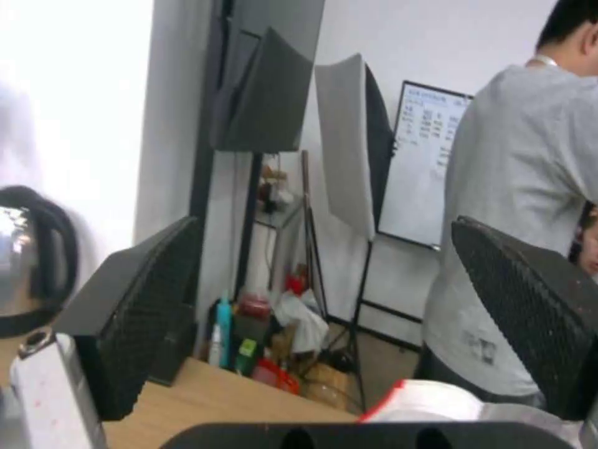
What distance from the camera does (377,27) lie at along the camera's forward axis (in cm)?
262.0

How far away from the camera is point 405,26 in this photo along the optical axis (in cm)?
256.8

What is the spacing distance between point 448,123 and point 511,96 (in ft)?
5.340

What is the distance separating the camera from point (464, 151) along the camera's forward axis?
924 mm

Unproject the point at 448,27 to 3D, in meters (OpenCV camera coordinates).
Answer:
(1.213, -1.223, 2.492)

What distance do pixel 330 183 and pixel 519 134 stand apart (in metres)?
1.190

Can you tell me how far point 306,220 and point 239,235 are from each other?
1350mm

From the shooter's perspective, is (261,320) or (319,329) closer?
(261,320)

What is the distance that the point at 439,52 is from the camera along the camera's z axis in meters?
2.522

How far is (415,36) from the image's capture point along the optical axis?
2.557 meters

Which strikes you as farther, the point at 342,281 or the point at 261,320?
the point at 342,281

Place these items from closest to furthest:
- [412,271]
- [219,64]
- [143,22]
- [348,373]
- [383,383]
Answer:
[143,22] < [219,64] < [348,373] < [383,383] < [412,271]

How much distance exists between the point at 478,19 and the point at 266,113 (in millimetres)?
2392

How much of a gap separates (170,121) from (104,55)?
6.81 inches

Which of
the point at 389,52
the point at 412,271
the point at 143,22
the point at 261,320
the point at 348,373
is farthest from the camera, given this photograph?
the point at 412,271

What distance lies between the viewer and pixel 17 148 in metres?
0.727

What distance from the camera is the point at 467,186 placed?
87.7 centimetres

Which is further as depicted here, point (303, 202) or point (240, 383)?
point (303, 202)

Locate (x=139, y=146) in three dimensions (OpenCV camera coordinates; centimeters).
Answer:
(-37.3, -13.3, 69.0)

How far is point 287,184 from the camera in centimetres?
276.2

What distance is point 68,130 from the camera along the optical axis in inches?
27.70

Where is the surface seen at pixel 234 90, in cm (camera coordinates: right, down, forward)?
(-15.3, -23.0, 69.0)

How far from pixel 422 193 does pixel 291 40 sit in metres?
1.723
